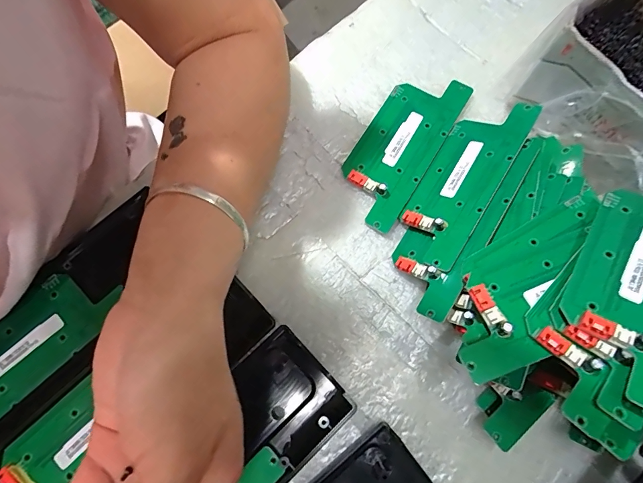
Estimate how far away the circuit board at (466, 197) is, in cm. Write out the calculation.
Opposite edges: (519, 103), (426, 266)
Actual span: about 13.0 cm
Apparent span = sqrt((519 - 426)^2 + (266 - 103)^2) = 188 px
Focal length: about 380 px
Distance from the camera = focal length * actual span / apparent span = 380 * 13.0 / 188 = 26.3 cm
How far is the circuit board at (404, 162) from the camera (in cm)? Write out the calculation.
Opposite edges: (456, 80), (367, 225)
Actual span: about 12.7 cm
Apparent span = sqrt((456 - 367)^2 + (225 - 80)^2) = 170 px
Distance from the camera = focal length * actual span / apparent span = 380 * 12.7 / 170 = 28.4 cm
